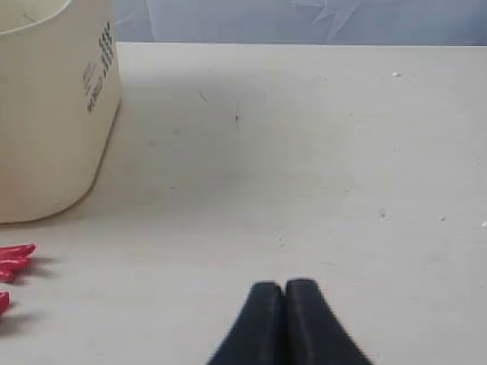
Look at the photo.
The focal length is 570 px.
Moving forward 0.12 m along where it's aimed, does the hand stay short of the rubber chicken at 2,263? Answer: Yep.
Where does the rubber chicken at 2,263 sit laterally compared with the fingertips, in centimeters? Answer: Something like 17.2 cm to the left.
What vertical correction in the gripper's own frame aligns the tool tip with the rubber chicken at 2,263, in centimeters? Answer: Move 10.5 cm down.
